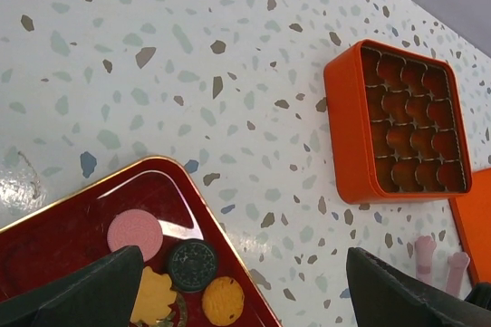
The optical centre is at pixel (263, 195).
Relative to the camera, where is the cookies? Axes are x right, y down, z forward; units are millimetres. (-36, 94, 319)
